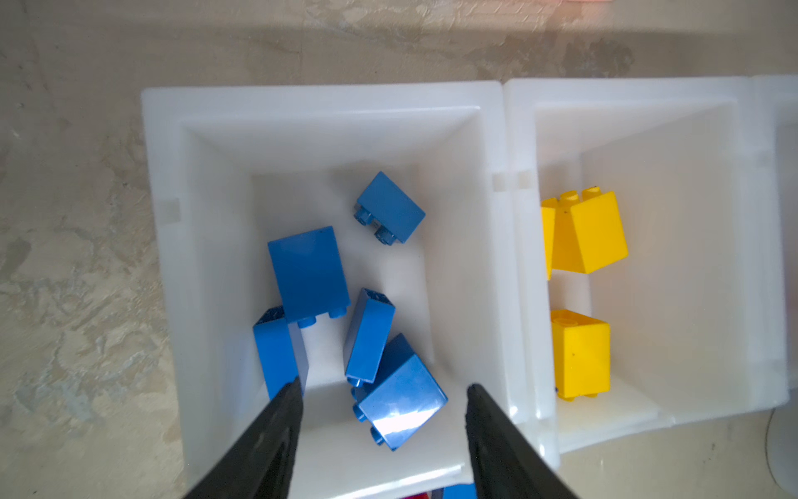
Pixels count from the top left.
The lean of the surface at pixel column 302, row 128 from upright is 3°.
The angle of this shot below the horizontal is 77°.
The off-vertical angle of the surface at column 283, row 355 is 89°.
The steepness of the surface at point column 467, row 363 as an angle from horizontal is 88°.
